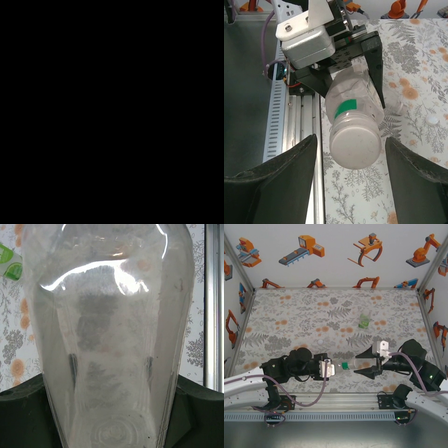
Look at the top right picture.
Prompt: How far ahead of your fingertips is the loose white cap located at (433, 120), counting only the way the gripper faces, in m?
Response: It's 0.229m.

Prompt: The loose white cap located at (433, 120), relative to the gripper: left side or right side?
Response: Pretty sure it's right.

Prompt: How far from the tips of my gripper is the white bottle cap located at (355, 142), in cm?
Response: Roughly 0.9cm.

